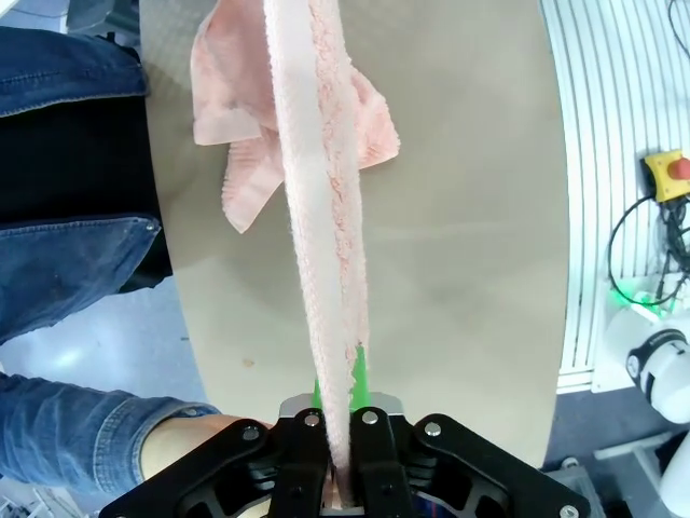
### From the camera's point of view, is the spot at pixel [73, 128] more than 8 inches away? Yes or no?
yes

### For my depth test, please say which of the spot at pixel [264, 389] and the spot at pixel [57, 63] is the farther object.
the spot at pixel [264, 389]

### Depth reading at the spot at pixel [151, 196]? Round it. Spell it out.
twenty-two inches

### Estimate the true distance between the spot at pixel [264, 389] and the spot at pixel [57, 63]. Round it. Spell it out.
twenty-three inches

